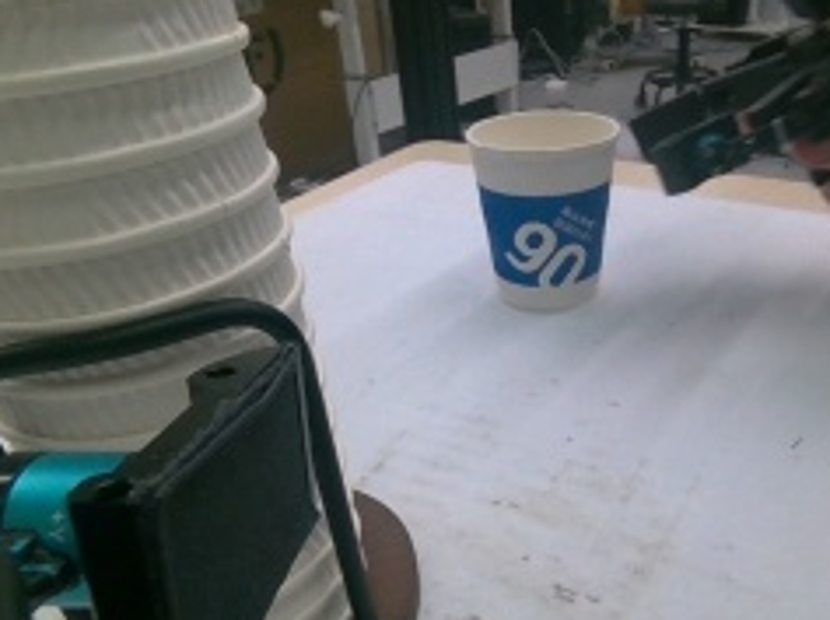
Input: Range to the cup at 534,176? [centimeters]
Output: 37 centimeters
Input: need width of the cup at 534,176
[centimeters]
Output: 6 centimeters
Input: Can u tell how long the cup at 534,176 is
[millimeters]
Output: 110 millimeters
